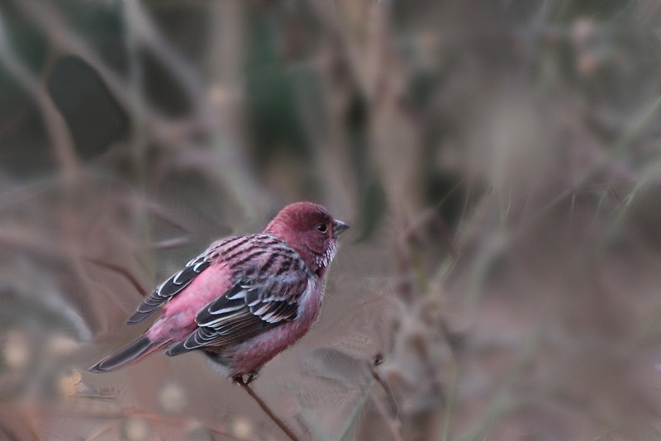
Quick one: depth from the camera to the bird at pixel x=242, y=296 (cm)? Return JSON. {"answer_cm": 44.9}
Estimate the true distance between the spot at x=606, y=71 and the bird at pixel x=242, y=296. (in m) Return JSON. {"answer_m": 0.247}
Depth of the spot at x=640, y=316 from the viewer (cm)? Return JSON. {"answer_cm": 49.3}
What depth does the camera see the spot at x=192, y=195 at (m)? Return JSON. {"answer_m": 0.488}
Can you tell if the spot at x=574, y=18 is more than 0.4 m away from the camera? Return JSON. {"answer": true}
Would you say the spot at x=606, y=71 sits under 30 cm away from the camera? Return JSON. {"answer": false}
